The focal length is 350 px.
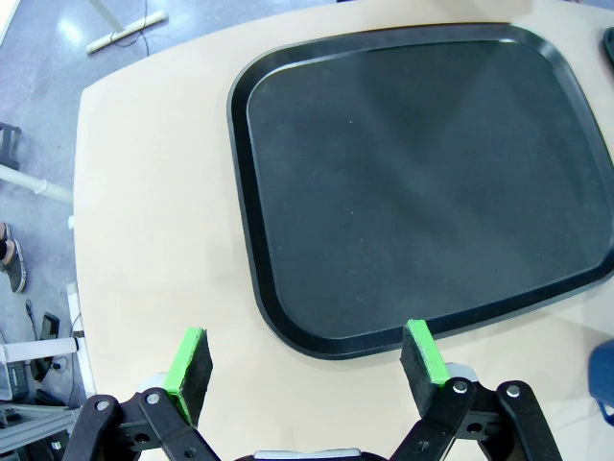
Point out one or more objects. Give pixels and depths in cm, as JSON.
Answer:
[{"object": "tabletop", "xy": [144, 192], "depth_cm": 29.1}]

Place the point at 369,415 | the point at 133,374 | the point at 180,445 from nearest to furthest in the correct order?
the point at 180,445
the point at 369,415
the point at 133,374

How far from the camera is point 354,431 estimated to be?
0.24 m

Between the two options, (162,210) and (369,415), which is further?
(162,210)

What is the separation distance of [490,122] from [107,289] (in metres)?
0.37

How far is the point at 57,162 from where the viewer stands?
132.6 centimetres

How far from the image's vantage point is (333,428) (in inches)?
9.51

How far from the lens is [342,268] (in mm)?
256

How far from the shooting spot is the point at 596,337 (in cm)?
22.4

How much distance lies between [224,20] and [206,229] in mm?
1463

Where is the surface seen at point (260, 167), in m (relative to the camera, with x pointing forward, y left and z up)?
(0.276, 0.037, 0.056)

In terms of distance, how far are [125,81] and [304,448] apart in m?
0.40

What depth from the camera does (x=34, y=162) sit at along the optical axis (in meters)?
1.35

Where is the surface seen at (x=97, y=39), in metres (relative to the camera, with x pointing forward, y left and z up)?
(1.437, 1.141, 1.073)

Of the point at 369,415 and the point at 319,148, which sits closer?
the point at 369,415

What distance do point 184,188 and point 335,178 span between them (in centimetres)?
12.9

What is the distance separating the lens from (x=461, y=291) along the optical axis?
0.24m

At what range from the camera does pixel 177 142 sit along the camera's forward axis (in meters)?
0.29
